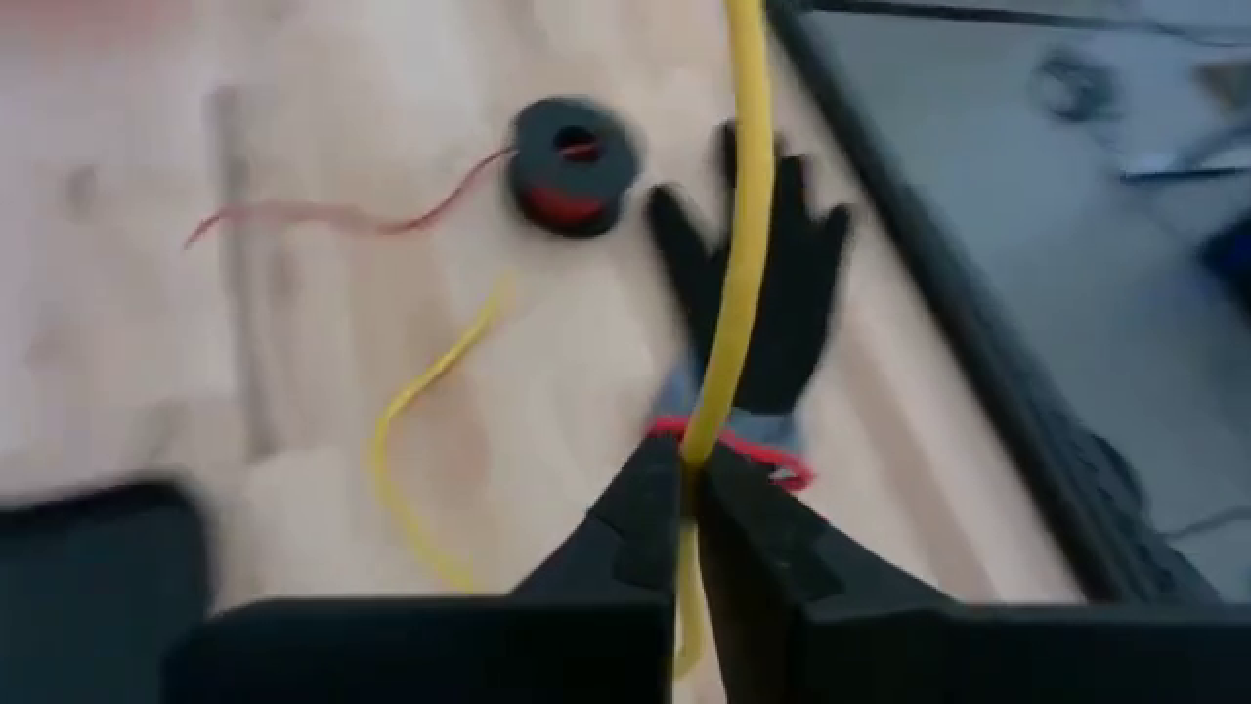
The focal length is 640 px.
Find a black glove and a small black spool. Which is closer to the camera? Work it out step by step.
Black glove: pixel (806, 241), depth ≈ 35.4 cm
Small black spool: pixel (575, 159), depth ≈ 31.8 cm
Depths: 31.8 < 35.4
Answer: small black spool
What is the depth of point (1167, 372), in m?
1.625
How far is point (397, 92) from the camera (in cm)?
34.1
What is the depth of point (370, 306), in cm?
28.2
